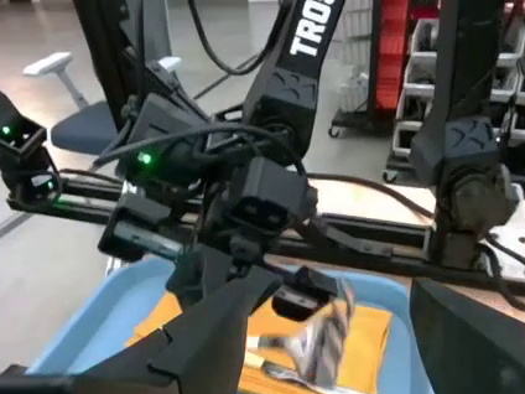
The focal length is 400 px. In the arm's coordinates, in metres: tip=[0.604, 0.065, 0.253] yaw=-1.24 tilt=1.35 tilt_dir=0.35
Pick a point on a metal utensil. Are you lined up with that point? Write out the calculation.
Metal utensil: pixel (312, 379)
Going straight down, the gripper lands: below the picture
Gap right in the picture ≈ -0.006 m
Gap up in the picture ≈ 0.131 m
Picture right, in the arm's axes = (cos(yaw), sin(yaw)) = (cos(-1.24), sin(-1.24)) = (0.325, -0.946)
Picture up, in the arm's axes = (-sin(yaw), cos(yaw)) = (0.946, 0.325)
Move = gap right · picture right + gap up · picture up = -0.006 · (0.325, -0.946) + 0.131 · (0.946, 0.325) = (0.122, 0.048) m
Target = tip + move = (0.604, 0.065) + (0.122, 0.048) = (0.726, 0.113) m
Distance to move = √(0.122² + 0.048²) = 0.131 m
Lined up (within 0.02 m)? 0.131 ≥ 0.02, so no
